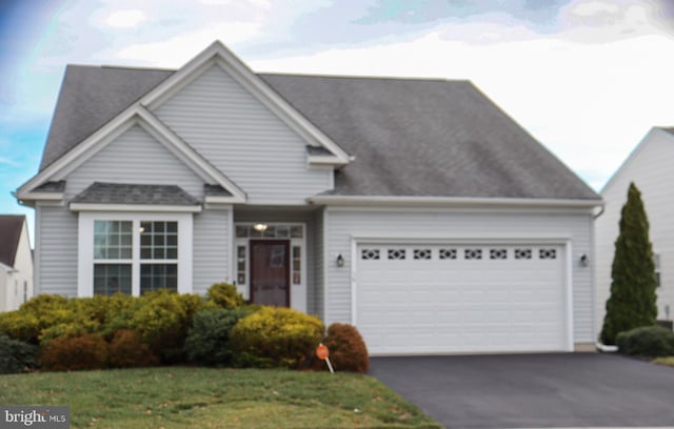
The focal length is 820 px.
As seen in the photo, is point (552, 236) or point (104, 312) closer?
point (104, 312)

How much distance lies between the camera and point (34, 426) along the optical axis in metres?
7.29

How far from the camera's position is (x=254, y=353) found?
42.3 feet

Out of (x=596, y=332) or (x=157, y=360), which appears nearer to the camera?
(x=157, y=360)

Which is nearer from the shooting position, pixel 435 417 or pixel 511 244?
pixel 435 417

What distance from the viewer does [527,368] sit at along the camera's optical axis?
1441 centimetres

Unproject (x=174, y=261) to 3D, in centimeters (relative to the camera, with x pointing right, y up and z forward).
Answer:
(-307, -88, 1545)

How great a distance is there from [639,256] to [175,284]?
1005cm

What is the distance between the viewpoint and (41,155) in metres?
16.5

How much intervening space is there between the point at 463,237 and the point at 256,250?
4524mm

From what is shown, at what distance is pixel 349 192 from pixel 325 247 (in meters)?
1.22

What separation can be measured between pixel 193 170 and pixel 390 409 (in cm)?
770

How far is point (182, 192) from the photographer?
15.9 meters

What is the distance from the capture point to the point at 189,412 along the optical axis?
9.56 m

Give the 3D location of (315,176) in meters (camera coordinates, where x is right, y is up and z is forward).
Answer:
(-0.45, 0.79, 16.89)

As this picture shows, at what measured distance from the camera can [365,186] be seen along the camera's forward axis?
17.0 m

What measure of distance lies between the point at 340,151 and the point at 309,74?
5599 mm

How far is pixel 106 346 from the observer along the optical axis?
1291 cm

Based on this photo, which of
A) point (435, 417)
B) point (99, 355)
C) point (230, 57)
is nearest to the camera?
point (435, 417)

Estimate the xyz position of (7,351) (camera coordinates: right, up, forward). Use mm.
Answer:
(-5042, -2105, 12539)

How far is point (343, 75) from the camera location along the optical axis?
72.7 feet

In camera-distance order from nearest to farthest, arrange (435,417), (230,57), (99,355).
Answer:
1. (435,417)
2. (99,355)
3. (230,57)

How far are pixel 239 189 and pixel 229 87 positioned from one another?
2.33 meters
